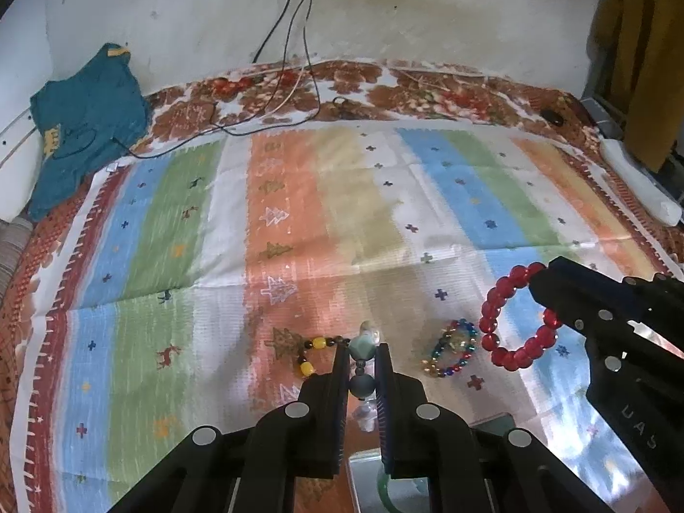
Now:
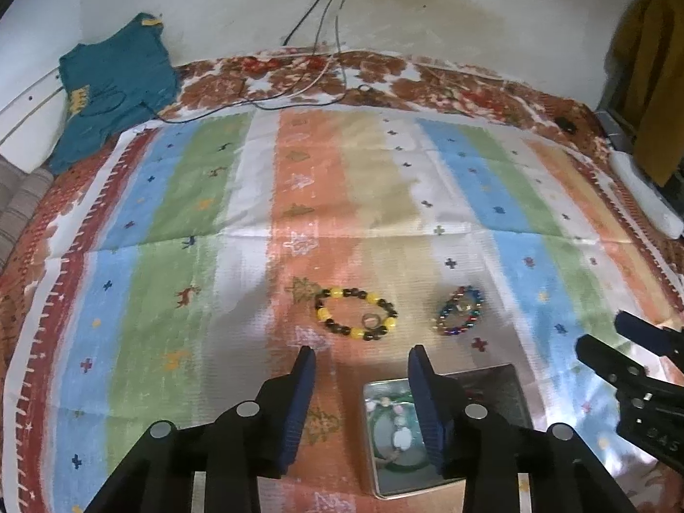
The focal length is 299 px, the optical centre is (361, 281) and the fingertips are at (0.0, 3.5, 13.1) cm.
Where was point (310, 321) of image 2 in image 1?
[293, 377]
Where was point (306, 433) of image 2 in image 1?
[301, 495]
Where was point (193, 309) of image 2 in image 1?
[176, 371]
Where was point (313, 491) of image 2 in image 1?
out of view
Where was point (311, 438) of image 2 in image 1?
[305, 499]
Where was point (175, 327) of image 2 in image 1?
[160, 391]
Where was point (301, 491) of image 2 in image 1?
out of view
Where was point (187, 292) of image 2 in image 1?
[168, 352]
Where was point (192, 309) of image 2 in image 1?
[175, 370]
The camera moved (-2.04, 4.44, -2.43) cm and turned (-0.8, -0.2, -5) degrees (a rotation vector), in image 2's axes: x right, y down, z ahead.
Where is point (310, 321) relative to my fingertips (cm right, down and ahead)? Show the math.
In image 1: (293, 377)
Lens distortion: too large to triangulate
Estimated depth ~ 31.0 cm
Right of the camera = (x - centre x) * depth / focal length = (310 - 361) * 31.0 / 299 = -5.3 cm
Down from the camera = (y - centre y) * depth / focal length = (321 - 281) * 31.0 / 299 = 4.1 cm
Offset = (right, down, depth) - fingertips = (-5.3, 4.1, 31.0) - (0.0, 3.5, 13.1) = (-5.3, 0.6, 17.9) cm
Would closing now pinch that exact spot? no
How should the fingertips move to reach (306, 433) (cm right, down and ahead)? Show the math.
In image 1: (301, 495)
Lens distortion: too large to triangulate
Estimated depth ~ 23.7 cm
Right of the camera ~ -4.8 cm
Down from the camera ~ 13.4 cm
Offset = (right, down, depth) - fingertips = (-4.8, 13.4, 23.7) - (0.0, 3.5, 13.1) = (-4.8, 9.9, 10.6) cm
Would closing now pinch that exact spot? no
